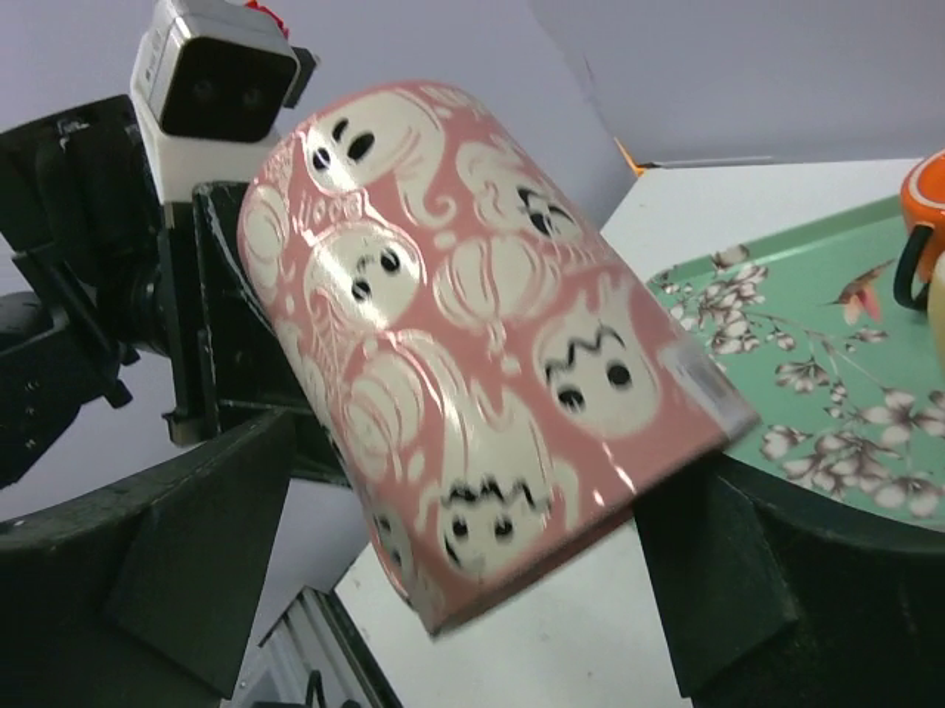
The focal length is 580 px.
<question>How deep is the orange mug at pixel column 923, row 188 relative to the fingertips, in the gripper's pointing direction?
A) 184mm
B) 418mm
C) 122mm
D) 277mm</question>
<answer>D)</answer>
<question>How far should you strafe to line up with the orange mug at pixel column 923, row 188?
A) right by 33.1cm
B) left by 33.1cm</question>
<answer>A)</answer>
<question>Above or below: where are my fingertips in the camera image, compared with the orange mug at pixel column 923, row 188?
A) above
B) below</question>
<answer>B)</answer>
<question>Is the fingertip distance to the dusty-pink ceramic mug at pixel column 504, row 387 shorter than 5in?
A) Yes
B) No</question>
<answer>A)</answer>
